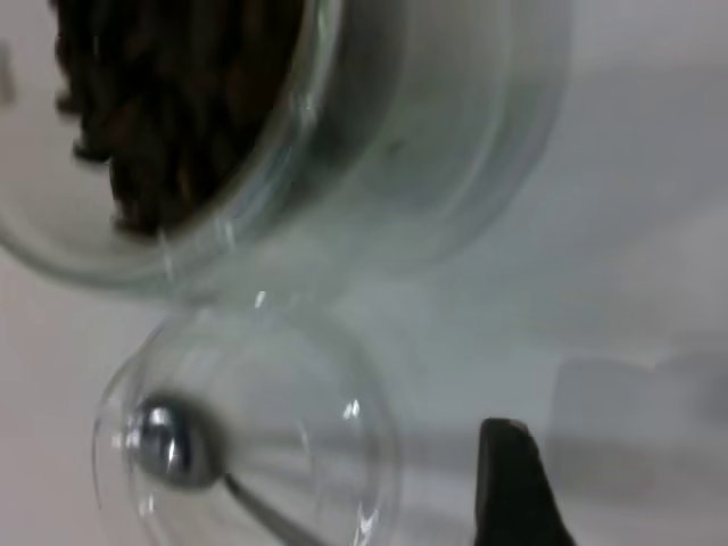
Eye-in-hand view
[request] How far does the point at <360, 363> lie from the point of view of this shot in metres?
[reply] Around 0.184 m.
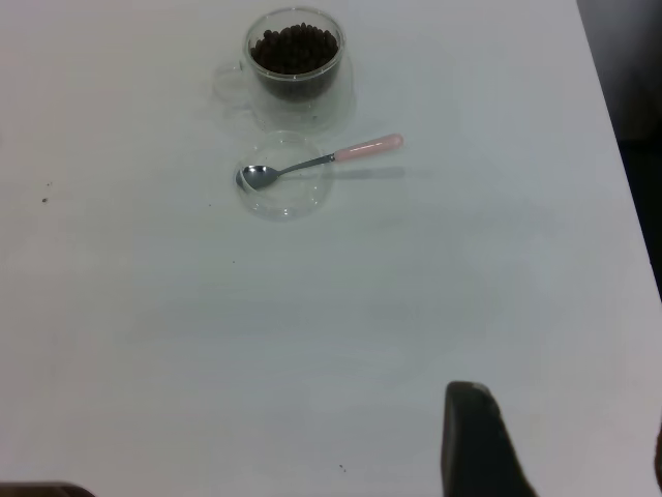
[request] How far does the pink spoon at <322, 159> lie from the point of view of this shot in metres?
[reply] Around 0.563 m.
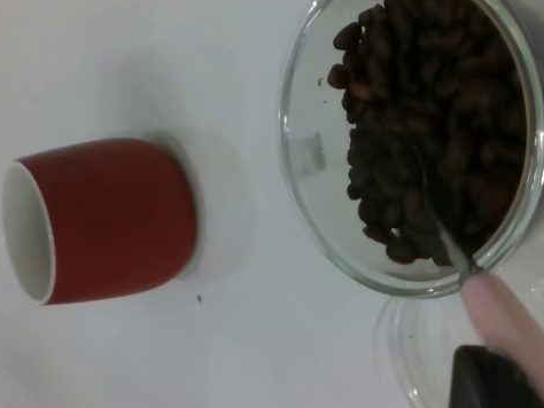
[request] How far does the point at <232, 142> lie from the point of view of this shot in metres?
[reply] Around 0.361 m.
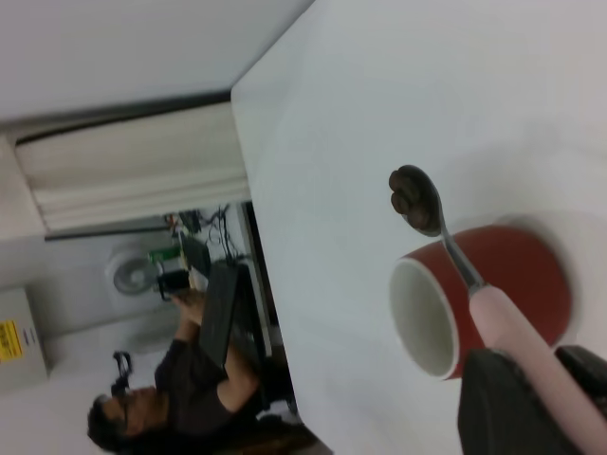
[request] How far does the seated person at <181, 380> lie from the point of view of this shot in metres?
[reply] Around 2.081 m.
